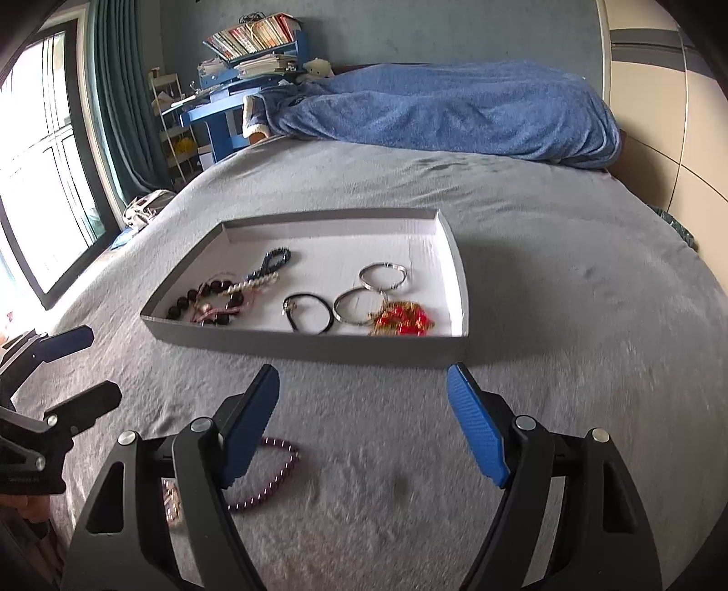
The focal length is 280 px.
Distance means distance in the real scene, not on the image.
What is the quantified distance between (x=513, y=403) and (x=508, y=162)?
722 millimetres

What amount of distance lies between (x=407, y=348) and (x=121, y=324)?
1.138ft

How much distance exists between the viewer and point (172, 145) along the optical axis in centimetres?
153.5

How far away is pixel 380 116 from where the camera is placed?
2.660 feet

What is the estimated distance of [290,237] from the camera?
351 millimetres

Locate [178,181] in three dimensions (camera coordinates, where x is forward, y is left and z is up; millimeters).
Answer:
(1669, 1394, 892)

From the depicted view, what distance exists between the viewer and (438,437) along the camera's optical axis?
157 millimetres

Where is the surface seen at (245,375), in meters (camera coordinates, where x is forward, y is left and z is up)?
(0.203, 0.092, -0.061)

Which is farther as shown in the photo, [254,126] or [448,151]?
[254,126]

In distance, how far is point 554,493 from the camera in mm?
110

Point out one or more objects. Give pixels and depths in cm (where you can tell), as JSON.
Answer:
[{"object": "black cord bracelet", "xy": [309, 314]}, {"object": "pearl strand", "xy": [259, 284]}, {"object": "grey bedspread", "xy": [568, 318], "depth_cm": 21.5}, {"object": "black bead bracelet", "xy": [204, 303]}, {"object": "purple bead bracelet", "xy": [277, 473]}, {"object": "shallow grey tray", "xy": [318, 343], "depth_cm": 18.8}]

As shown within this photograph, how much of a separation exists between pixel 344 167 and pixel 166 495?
64.9 centimetres

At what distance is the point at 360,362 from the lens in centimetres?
20.0

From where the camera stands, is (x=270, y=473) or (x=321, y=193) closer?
(x=270, y=473)

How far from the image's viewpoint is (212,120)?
1.415m

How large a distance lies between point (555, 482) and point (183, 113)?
6.665ft

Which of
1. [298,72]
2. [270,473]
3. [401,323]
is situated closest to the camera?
[270,473]

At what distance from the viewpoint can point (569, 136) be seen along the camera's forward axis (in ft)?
1.844
